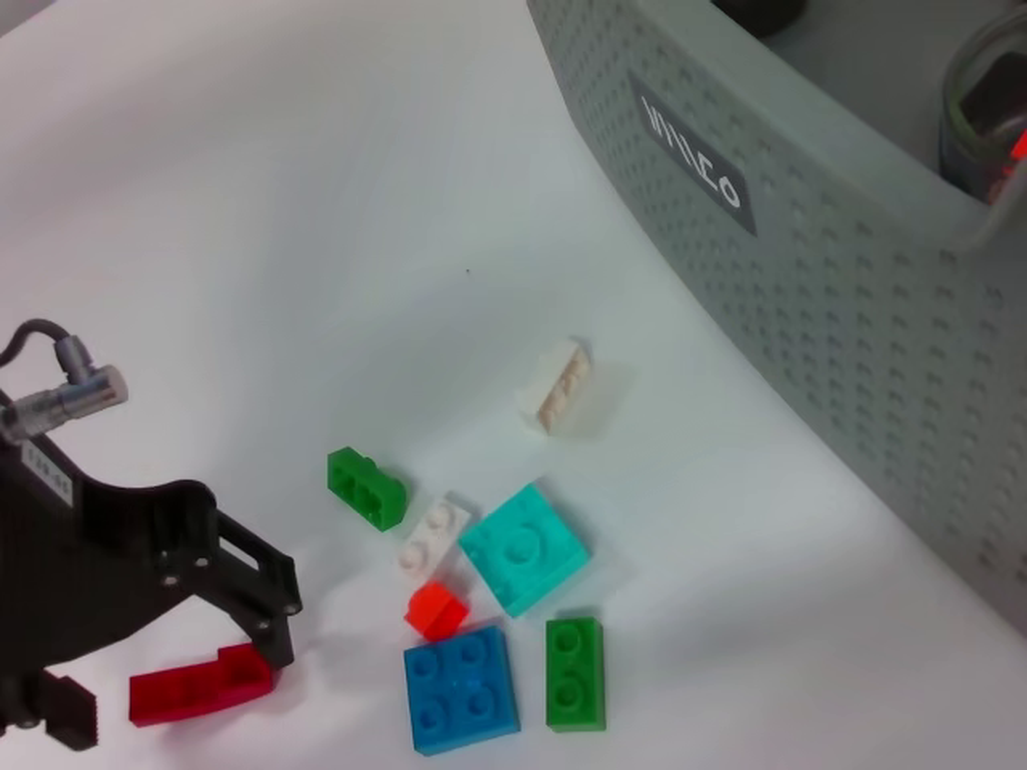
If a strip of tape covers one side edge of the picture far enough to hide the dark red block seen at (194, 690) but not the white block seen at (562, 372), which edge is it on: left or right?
left
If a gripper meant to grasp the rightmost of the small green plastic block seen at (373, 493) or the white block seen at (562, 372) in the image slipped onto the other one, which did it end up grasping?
the small green plastic block
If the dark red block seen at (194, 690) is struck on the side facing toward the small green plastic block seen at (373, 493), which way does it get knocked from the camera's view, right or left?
left
